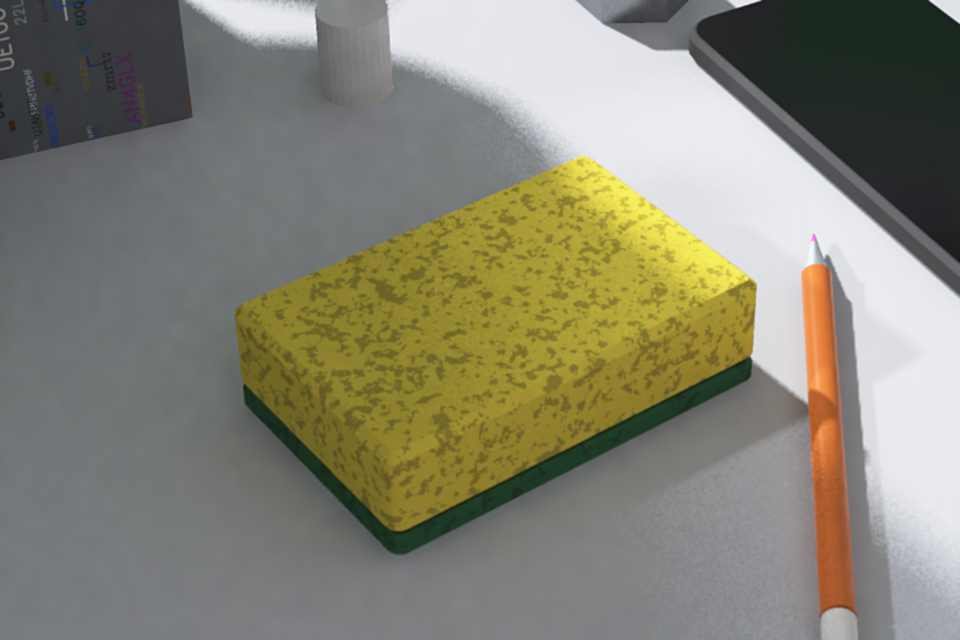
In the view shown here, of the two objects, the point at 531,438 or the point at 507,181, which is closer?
the point at 531,438

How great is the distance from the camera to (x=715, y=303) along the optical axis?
0.52 m

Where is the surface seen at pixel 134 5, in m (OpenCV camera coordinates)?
(-0.090, -0.082, 0.602)

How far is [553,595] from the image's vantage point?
0.49 metres

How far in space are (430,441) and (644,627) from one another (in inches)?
2.31

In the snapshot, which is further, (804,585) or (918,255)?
(918,255)

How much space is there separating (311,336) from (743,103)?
6.73 inches

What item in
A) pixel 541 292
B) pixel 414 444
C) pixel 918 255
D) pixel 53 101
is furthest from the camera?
pixel 53 101

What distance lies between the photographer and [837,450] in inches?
20.02

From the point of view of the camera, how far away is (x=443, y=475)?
0.49 m

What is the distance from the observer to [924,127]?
60.3cm

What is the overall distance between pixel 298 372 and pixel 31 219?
0.413 feet

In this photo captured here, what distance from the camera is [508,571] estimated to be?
492mm

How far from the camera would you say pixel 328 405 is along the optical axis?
1.618 ft

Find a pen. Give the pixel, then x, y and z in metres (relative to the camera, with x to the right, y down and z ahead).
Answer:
(827, 453), at (0.076, 0.029, 0.507)

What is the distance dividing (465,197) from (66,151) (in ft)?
0.36

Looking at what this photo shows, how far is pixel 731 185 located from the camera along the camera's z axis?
23.58 inches

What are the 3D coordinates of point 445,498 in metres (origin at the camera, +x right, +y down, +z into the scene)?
(-0.007, 0.038, 0.493)
